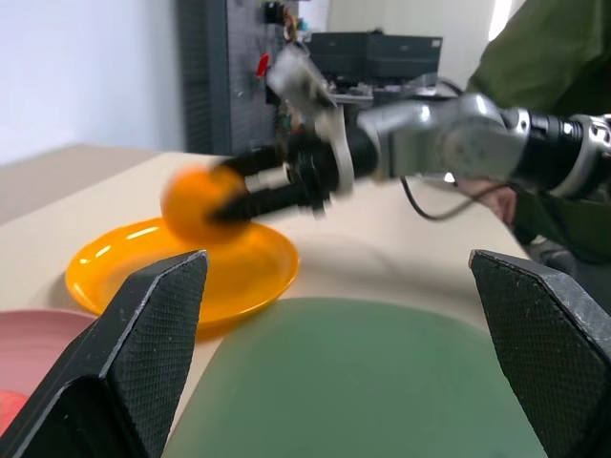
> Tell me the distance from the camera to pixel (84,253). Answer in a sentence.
The distance between the lens and pixel (84,253) is 13.1 in.
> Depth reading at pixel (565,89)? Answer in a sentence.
The distance between the lens and pixel (565,89) is 22.6 in.
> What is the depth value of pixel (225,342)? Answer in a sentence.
The image puts pixel (225,342) at a depth of 10.7 in.
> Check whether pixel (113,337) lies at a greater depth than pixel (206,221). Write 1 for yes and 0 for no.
0
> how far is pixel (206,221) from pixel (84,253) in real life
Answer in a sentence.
Measured in 3D, the distance from pixel (84,253) to pixel (206,221) is 4.9 in.
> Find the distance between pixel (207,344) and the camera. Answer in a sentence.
The distance between the lens and pixel (207,344) is 10.5 in.
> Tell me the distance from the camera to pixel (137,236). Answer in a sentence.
The image puts pixel (137,236) at a depth of 15.2 in.
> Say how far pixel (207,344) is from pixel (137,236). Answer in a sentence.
In the real scene, pixel (207,344) and pixel (137,236) are separated by 6.9 in, point to point.
